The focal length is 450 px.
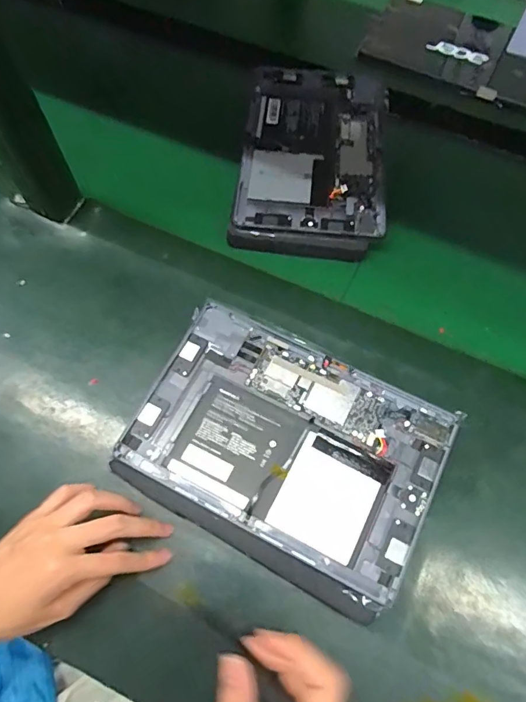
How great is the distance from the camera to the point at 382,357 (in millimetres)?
446

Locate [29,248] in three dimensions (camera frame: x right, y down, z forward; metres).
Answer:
(-0.257, -0.113, 0.511)

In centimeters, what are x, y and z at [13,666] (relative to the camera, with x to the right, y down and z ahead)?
(-24.0, 30.3, 43.0)

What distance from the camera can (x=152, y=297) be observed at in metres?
0.474

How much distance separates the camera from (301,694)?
242 millimetres

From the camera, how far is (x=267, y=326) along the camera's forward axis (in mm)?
427

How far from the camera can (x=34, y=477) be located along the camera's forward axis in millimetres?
412

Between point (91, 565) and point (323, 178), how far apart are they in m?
0.451

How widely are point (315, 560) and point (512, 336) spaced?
1.026ft

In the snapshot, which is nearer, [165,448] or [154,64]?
[165,448]

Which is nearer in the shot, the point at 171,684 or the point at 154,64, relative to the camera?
the point at 171,684

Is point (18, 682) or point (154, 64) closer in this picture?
point (18, 682)

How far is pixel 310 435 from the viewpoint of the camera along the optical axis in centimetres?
38.4

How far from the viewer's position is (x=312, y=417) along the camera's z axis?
1.285 feet

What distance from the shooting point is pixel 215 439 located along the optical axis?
38.6 centimetres

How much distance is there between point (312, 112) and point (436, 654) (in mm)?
588

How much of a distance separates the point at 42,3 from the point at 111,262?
1.716ft

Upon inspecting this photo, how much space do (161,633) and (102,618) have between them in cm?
4.9

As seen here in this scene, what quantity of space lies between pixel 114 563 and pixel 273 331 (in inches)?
9.28

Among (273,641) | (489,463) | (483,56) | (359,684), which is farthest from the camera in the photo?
(483,56)

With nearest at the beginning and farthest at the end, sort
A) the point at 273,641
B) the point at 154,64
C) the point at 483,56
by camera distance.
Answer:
the point at 273,641, the point at 483,56, the point at 154,64

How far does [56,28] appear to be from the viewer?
2.464 feet

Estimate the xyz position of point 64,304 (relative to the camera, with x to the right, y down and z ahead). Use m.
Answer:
(-0.205, -0.048, 0.476)
